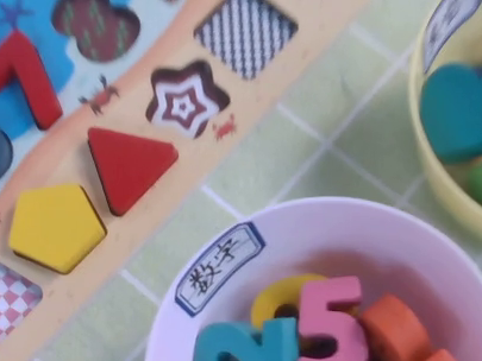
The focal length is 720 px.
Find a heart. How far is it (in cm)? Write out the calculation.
Position in the image: (469, 109)
Opposite edges: (470, 67), (470, 159)
Apparent size = 159 - 67 = 92 px
Physical size ≈ 3.4 cm
Distance from the camera = focal length · physical size / apparent size = 720 · 3.4 / 92 = 26.6 cm
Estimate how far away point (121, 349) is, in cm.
28.8
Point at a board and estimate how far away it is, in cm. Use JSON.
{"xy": [170, 67], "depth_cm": 31.7}
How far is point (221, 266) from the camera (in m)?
0.26
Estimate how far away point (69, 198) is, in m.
0.30
